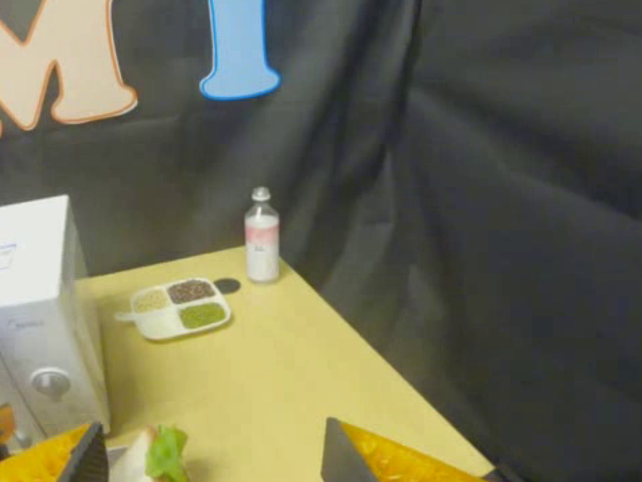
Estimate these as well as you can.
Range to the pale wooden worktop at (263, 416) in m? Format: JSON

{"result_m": 0.488}

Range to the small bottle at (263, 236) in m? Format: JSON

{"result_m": 0.735}

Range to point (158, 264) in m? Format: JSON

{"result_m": 0.838}

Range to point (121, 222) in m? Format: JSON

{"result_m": 0.759}

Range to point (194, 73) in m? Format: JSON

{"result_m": 0.697}

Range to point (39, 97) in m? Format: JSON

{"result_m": 0.573}

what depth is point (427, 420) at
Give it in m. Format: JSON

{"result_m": 0.486}

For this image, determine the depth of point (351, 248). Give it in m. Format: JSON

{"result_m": 1.051}

